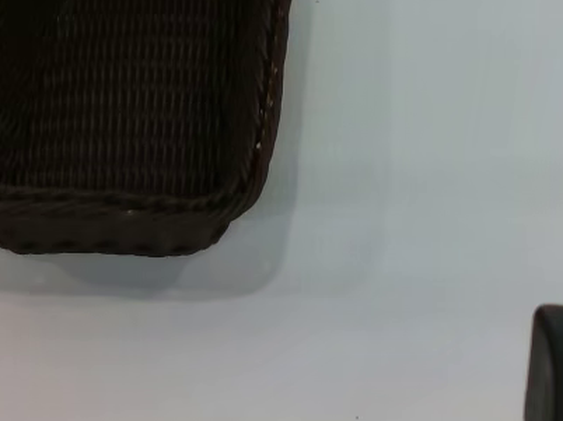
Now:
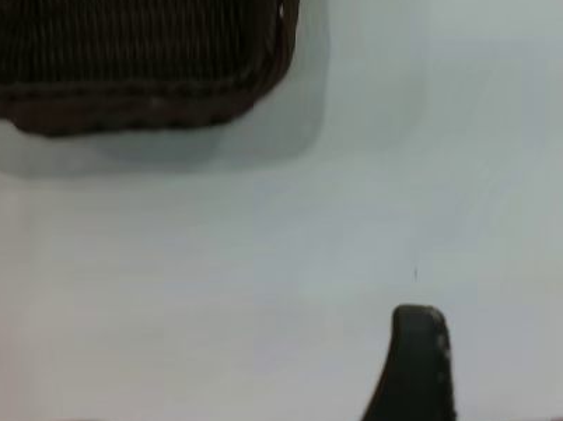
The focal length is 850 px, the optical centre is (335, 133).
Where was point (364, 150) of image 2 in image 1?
[322, 290]
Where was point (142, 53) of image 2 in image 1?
[121, 181]
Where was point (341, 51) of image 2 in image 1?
[308, 196]
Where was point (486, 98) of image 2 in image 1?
[441, 252]
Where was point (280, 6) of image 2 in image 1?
[258, 142]
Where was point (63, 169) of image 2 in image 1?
[27, 283]
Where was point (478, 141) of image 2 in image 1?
[430, 292]
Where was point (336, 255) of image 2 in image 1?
[284, 390]
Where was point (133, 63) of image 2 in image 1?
[111, 189]
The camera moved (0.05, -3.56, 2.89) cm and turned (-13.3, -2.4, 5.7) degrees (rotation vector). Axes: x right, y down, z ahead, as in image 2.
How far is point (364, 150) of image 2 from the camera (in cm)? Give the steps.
Same point in image 1: (322, 290)
Lens distortion: small
Corrected for the turn = (322, 290) rotated by (13.3, 2.4, -5.7) degrees = (363, 90)
Parallax in y = 90 - 150 = -60 px
Pixels from centre = 90 - 133 = -43 px
Depth = (focal length * move down - pixels from centre * move ahead) / parallax = (850 * (-3.56) - (-43) * 2.89) / (-60) = (-3026 - (-124.27)) / (-60) = -2901.73 / (-60) = 48.4 cm
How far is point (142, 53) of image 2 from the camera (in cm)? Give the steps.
Same point in image 1: (121, 181)
Lens distortion: small
Corrected for the turn = (121, 181) rotated by (13.3, 2.4, -5.7) degrees = (152, 2)
Parallax in y = 2 - 53 = -51 px
Pixels from centre = 2 - 133 = -131 px
Depth = (focal length * move down - pixels from centre * move ahead) / parallax = (850 * (-3.56) - (-131) * 2.89) / (-51) = (-3026 - (-378.59)) / (-51) = -2647.41 / (-51) = 51.9 cm
